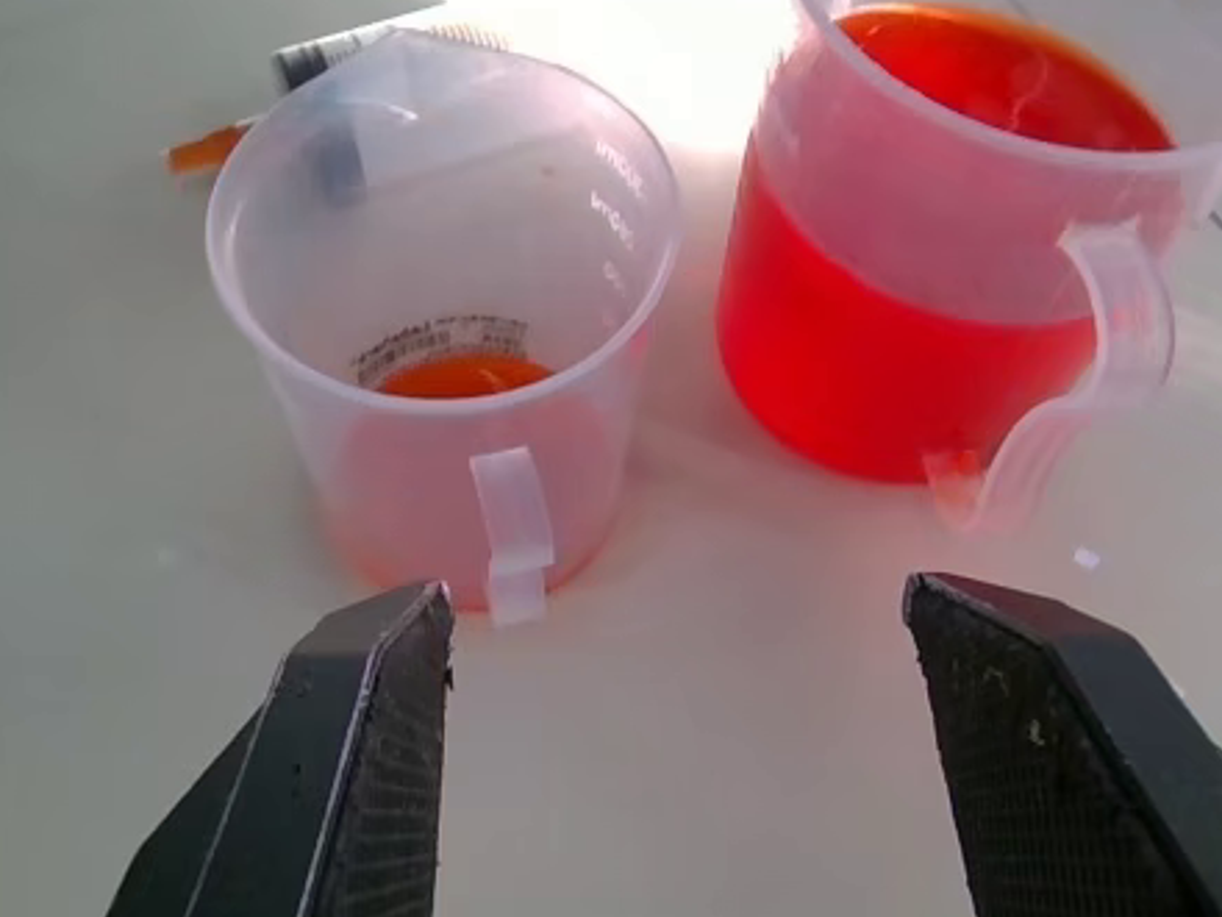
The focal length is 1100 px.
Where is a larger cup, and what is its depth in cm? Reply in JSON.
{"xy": [445, 201], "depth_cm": 22.1}
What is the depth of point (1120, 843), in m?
0.063
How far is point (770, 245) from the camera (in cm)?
22.4
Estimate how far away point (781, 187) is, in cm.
21.3
